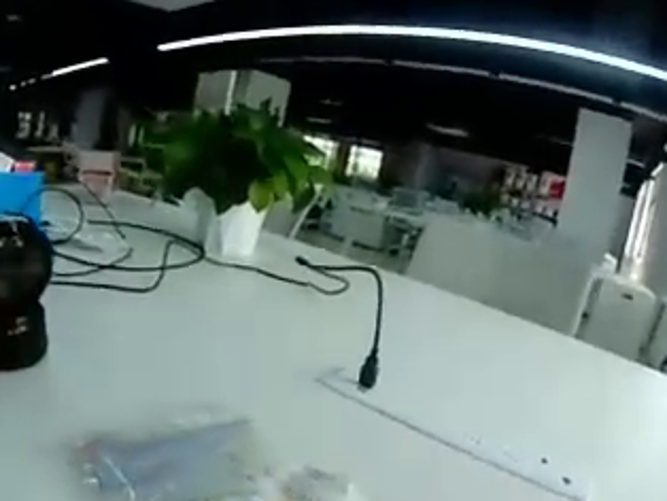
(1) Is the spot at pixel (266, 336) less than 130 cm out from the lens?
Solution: Yep
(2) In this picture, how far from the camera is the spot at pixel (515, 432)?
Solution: Around 41.3 cm
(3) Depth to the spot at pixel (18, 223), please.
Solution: Around 32.7 cm
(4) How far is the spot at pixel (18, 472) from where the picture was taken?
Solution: Around 21.5 cm
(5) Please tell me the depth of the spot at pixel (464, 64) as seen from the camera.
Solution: Around 454.8 cm
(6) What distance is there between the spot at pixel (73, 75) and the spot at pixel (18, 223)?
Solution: Around 618.1 cm
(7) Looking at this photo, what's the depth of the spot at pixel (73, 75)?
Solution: Around 503.5 cm
